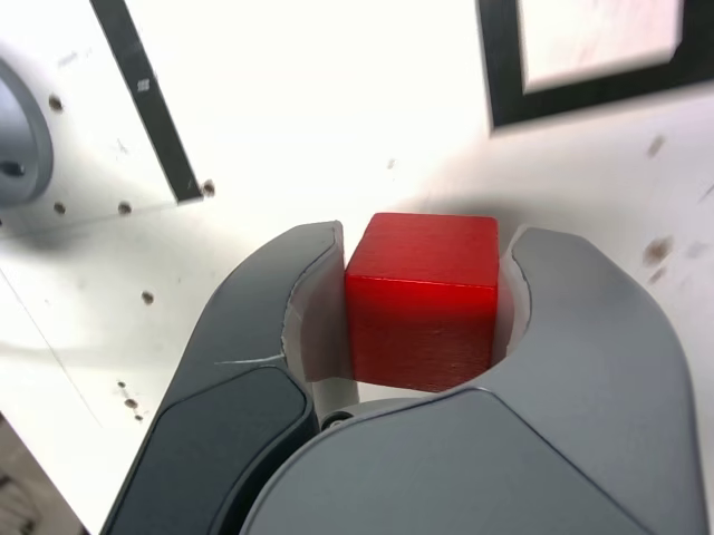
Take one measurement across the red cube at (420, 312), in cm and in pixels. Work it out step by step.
Actual span ≈ 5.4 cm
Edge pixels: (417, 390), (424, 214)
Span in the image = sqrt((424 - 417)^2 + (390 - 214)^2) = 176 px
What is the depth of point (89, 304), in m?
0.326
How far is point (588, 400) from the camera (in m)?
0.060
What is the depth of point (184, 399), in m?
0.072
